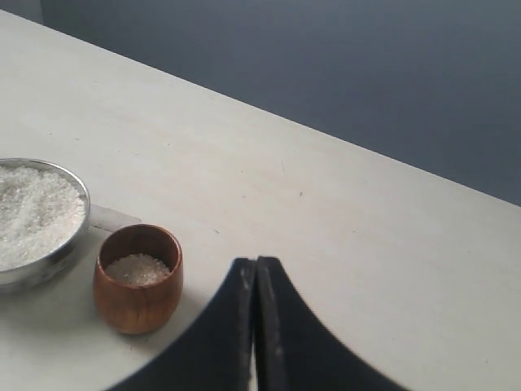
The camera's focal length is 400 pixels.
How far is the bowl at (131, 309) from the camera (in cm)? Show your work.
Actual span ≈ 8.9 cm
Edge pixels: (137, 225), (137, 333)
Apparent span = 333 - 225 = 108 px
Distance = focal length · actual span / apparent span = 400 · 8.9 / 108 = 33.0 cm
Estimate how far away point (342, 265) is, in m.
0.471
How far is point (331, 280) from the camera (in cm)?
45.0
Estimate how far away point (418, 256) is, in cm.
50.9
